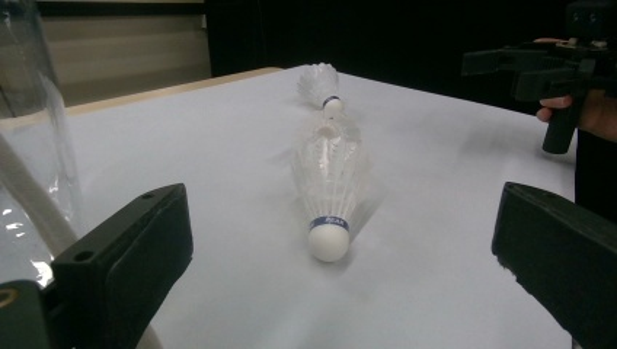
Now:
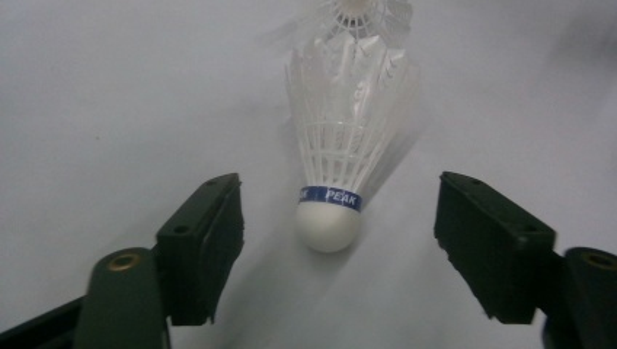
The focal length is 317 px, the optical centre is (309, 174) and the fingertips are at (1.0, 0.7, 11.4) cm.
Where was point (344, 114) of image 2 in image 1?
[328, 176]
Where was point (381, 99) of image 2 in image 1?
[348, 167]
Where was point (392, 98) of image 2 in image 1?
[354, 166]
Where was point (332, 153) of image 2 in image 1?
[325, 198]
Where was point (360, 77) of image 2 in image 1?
[334, 157]
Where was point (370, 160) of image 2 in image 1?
[349, 201]
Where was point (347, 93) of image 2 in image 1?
[328, 166]
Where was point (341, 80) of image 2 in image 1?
[324, 161]
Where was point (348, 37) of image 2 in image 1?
[325, 139]
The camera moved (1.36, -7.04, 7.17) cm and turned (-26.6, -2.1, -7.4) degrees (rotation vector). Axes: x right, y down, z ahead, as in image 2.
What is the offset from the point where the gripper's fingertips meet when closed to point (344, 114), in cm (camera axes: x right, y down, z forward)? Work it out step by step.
In image 1: (328, 176)
Lens distortion: small
Without the rotation = (328, 176) rotated by (26.6, 2.1, 7.4) degrees = (353, 22)
Shift in y = 22 - 114 = -92 px
Pixels from centre = 22 - 174 = -152 px
Depth = (focal length * move down - pixels from centre * move ahead) / shift = (317 * (-7.04) - (-152) * 7.17) / (-92) = (-2231.68 - (-1089.84)) / (-92) = -1141.84 / (-92) = 12.4 cm
Right of the camera = (x - centre x) * depth / focal length = (344 - 309) * 12.4 / 317 = 1.4 cm
Down from the camera = (y - centre y) * depth / focal length = (114 - 174) * 12.4 / 317 = -2.3 cm
Offset = (right, down, depth) - fingertips = (1.4, -2.3, 12.4) - (1.0, 0.7, 11.4) = (0.4, -3.0, 1.0) cm
Between the fingers? no
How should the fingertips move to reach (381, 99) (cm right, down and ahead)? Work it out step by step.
In image 1: (348, 167)
Lens distortion: small
Without the rotation = (348, 167) rotated by (26.6, 2.1, 7.4) degrees = (377, 13)
Shift in y = 13 - 99 = -86 px
Pixels from centre = 13 - 174 = -161 px
Depth = (focal length * move down - pixels from centre * move ahead) / shift = (317 * (-7.04) - (-161) * 7.17) / (-86) = (-2231.68 - (-1154.37)) / (-86) = -1077.31 / (-86) = 12.5 cm
Right of the camera = (x - centre x) * depth / focal length = (381 - 309) * 12.5 / 317 = 2.8 cm
Down from the camera = (y - centre y) * depth / focal length = (99 - 174) * 12.5 / 317 = -3.0 cm
Offset = (right, down, depth) - fingertips = (2.8, -3.0, 12.5) - (1.0, 0.7, 11.4) = (1.8, -3.7, 1.1) cm
Between the fingers? no
